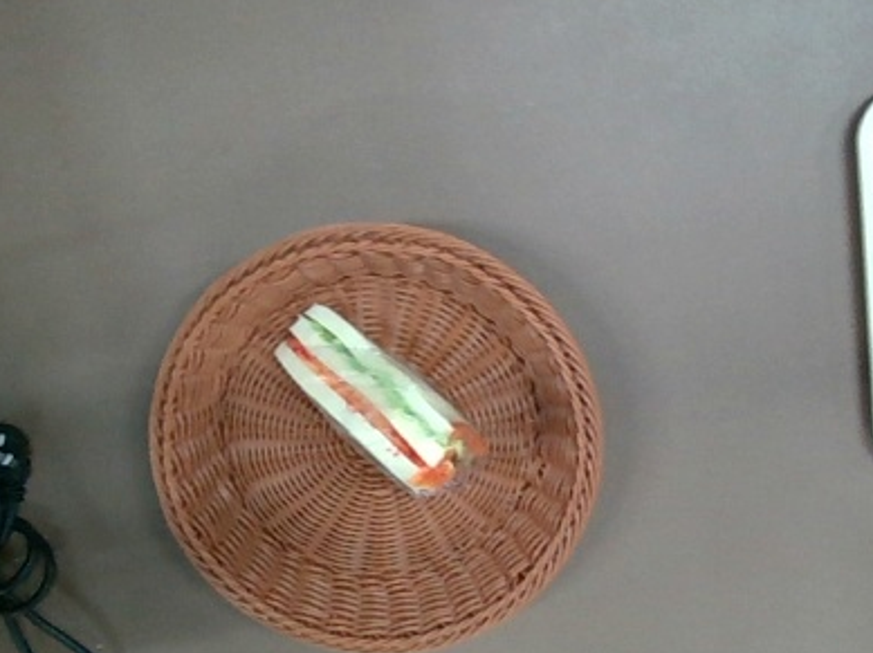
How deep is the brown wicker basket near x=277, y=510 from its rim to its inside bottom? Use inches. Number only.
2
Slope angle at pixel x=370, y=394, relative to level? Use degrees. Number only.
48
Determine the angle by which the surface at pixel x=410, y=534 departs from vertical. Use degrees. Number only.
88
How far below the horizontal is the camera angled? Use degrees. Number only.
80
